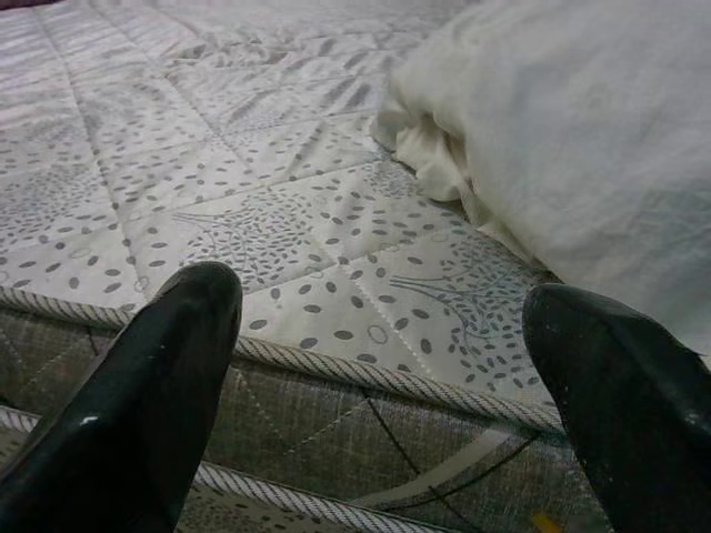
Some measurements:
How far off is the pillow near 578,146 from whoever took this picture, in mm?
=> I'd estimate 215 millimetres.
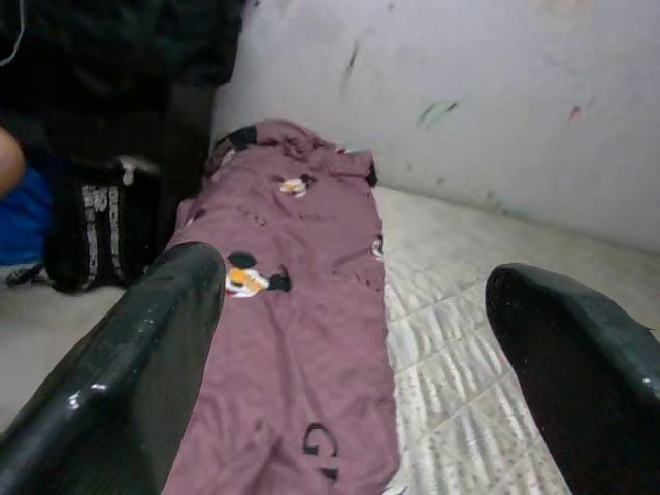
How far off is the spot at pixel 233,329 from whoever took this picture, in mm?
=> I'd estimate 617 millimetres.
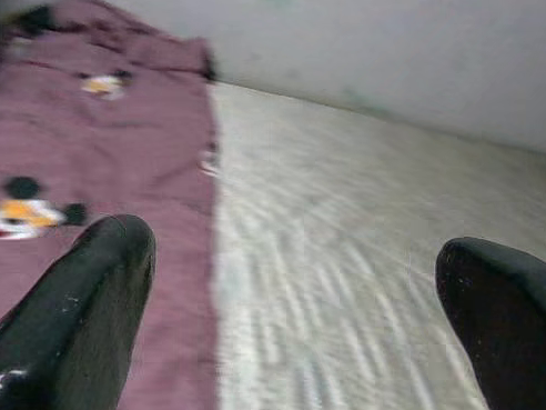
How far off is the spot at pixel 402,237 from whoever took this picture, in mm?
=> I'd estimate 847 millimetres.
